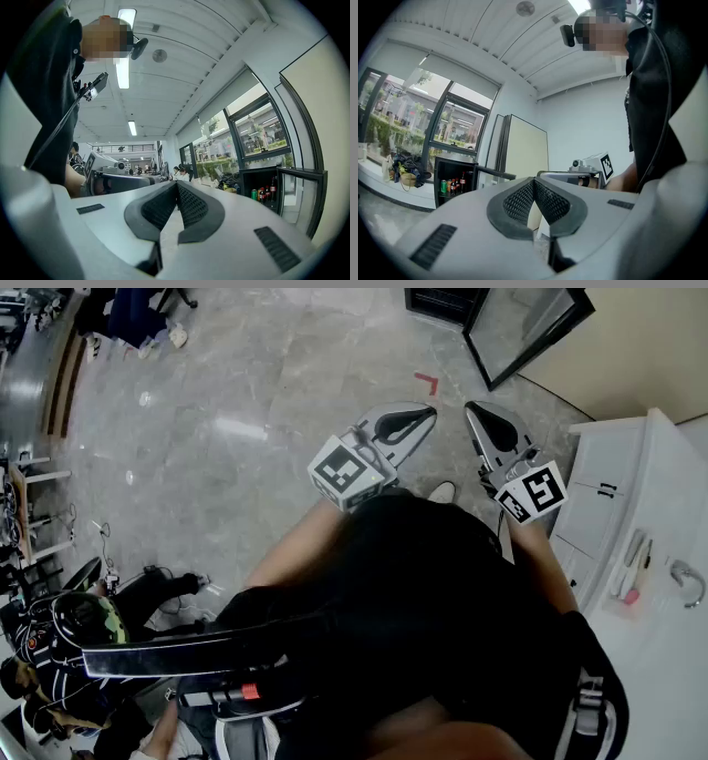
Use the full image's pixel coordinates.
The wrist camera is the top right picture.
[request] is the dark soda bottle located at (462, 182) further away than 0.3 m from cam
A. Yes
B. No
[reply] A.
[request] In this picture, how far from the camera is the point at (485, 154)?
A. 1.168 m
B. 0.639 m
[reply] A.
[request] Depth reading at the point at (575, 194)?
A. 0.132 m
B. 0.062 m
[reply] B.
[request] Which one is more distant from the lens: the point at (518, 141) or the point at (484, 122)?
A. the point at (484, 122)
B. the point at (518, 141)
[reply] A.
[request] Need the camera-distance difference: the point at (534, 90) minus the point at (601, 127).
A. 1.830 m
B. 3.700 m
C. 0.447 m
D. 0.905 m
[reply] D.
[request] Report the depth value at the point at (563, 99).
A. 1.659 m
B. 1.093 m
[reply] A.
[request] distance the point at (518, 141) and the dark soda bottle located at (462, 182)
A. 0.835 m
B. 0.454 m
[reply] A.
